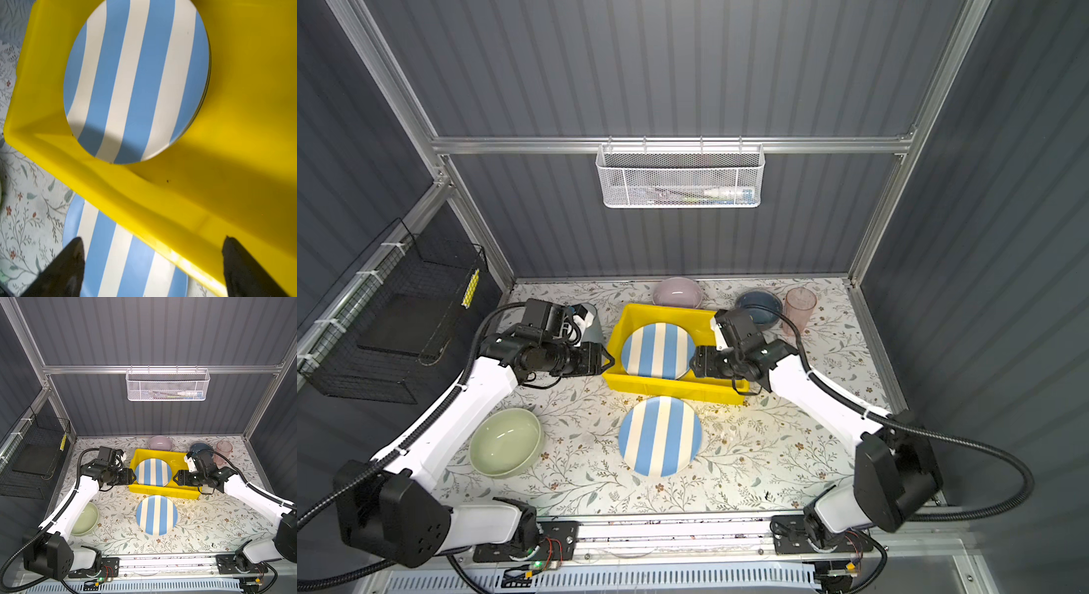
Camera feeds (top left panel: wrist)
Before approaching the inner striped plate at (136, 71), the arm must first move 0.019 metres left and 0.043 metres up.
